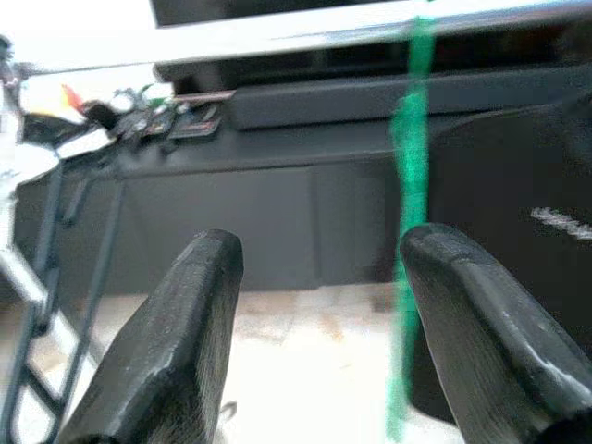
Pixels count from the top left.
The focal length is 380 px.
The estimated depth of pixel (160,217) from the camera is thirty-two inches.
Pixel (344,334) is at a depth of forty-two inches.
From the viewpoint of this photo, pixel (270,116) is thirty-three inches away.
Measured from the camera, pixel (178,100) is thirty-seven inches away.
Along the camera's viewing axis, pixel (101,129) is thirty-four inches out.
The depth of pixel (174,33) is ten inches.
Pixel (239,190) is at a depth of thirty inches.
